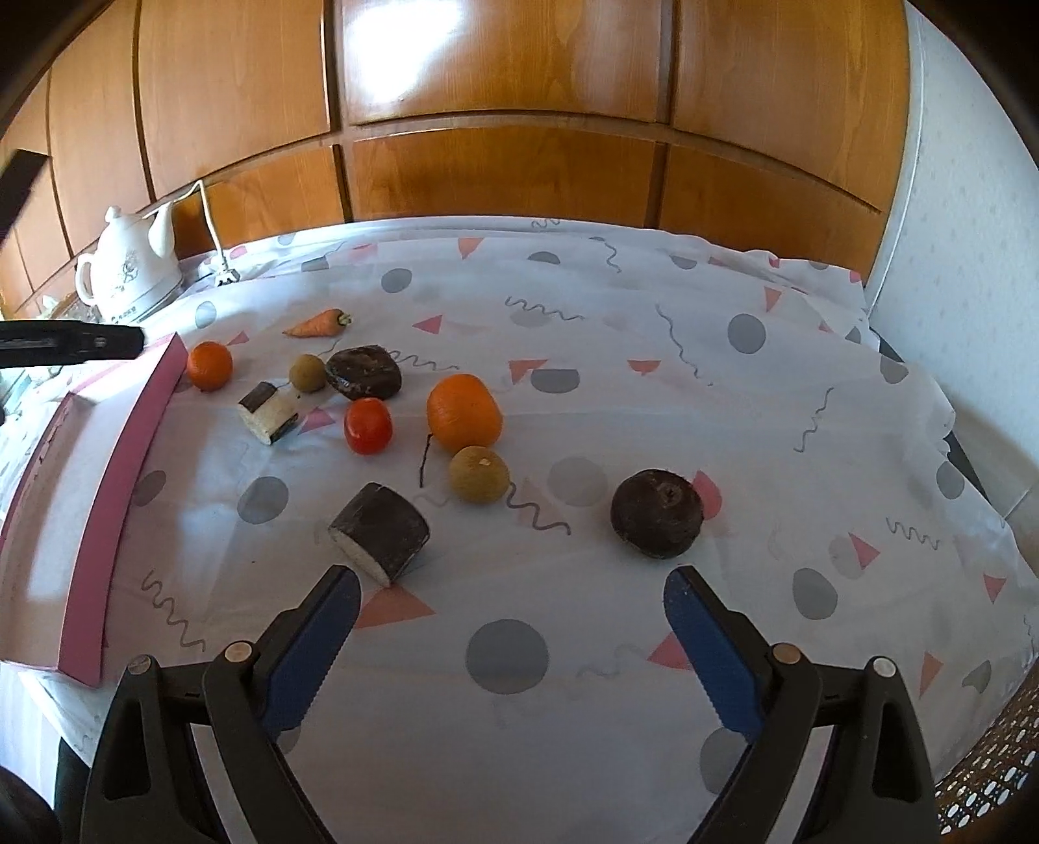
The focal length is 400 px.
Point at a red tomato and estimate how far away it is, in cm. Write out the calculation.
Pixel: (368, 425)
Opposite edges: (368, 398), (368, 456)
Size in pixels = 456 − 398 = 58 px
True size ≈ 3.0 cm
Distance from the camera = focal length × true size ÷ size in pixels = 400 × 3.0 ÷ 58 = 20.7 cm
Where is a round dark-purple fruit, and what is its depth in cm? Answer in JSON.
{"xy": [657, 514], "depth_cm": 15.7}
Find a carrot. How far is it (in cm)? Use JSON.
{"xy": [316, 324], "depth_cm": 28.1}
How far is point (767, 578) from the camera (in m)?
0.155
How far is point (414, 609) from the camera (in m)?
0.147
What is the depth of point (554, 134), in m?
0.341
